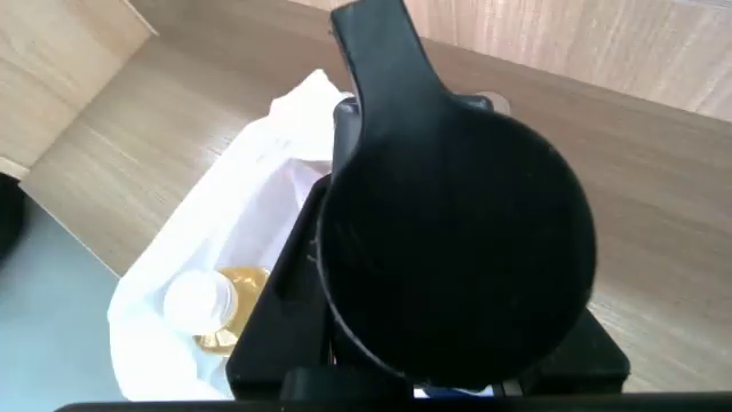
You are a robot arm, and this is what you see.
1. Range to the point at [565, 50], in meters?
The camera is 0.367 meters from the point at [565, 50].
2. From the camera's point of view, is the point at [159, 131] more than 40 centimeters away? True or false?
true
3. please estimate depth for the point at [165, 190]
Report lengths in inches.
18.8 inches, roughly.
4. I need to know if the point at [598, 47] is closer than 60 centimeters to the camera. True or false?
true
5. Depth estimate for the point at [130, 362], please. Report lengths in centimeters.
It's about 32.4 centimeters away.
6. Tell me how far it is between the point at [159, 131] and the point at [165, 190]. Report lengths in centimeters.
10.5 centimeters or so.
